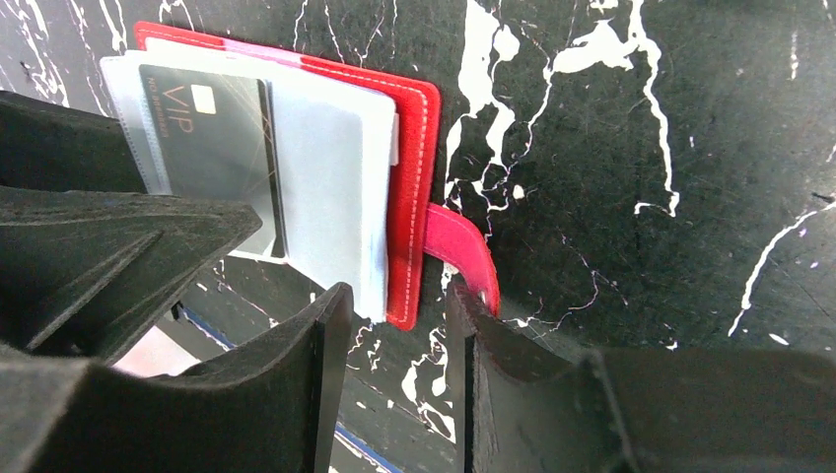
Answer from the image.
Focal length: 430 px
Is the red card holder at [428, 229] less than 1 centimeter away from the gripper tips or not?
nope

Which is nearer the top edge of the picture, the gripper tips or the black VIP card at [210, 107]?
the black VIP card at [210, 107]

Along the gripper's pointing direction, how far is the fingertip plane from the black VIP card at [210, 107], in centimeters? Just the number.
6.9

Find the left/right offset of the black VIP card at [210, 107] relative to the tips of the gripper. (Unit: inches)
left: 2.9

